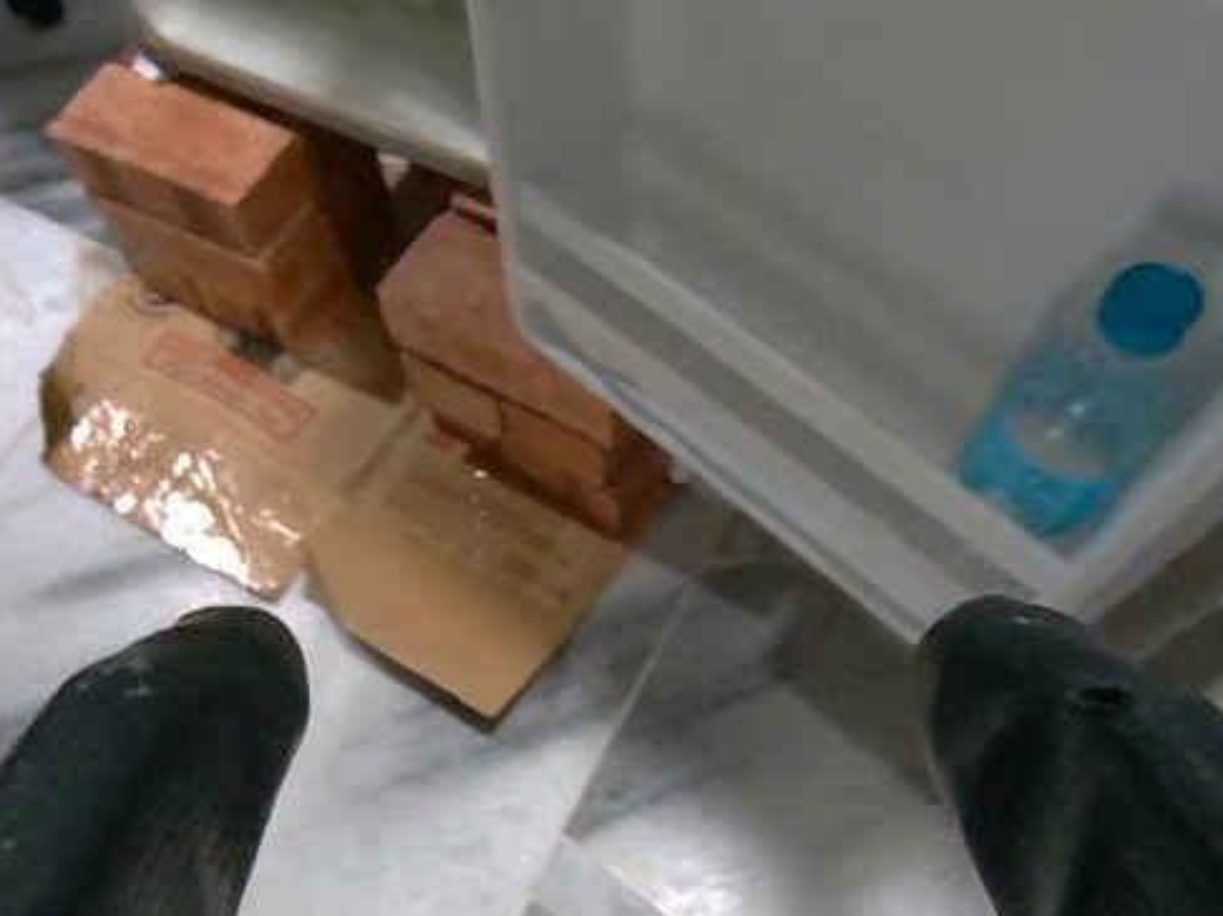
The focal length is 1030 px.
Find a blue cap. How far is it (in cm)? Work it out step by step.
Location: (1153, 303)
Edge pixels: (1112, 281), (1183, 332)
Span in pixels = √((1183 - 1112)² + (332 - 281)²) = 87 px
Physical span ≈ 2.8 cm
Depth = focal length · physical span / span in pixels = 1030 · 2.8 / 87 = 33.1 cm
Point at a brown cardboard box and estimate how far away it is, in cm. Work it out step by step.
Location: (174, 152)
Edge pixels: (63, 108), (307, 207)
Span in pixels = √((307 - 63)² + (207 - 108)²) = 263 px
Physical span ≈ 21.9 cm
Depth = focal length · physical span / span in pixels = 1030 · 21.9 / 263 = 85.8 cm
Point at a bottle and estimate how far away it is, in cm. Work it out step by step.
Location: (1090, 401)
Edge pixels: (1033, 345), (1164, 443)
Span in pixels = √((1164 - 1033)² + (443 - 345)²) = 164 px
Physical span ≈ 5.9 cm
Depth = focal length · physical span / span in pixels = 1030 · 5.9 / 164 = 37.1 cm
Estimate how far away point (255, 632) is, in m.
0.09
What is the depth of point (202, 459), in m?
0.93
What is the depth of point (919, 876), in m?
0.75
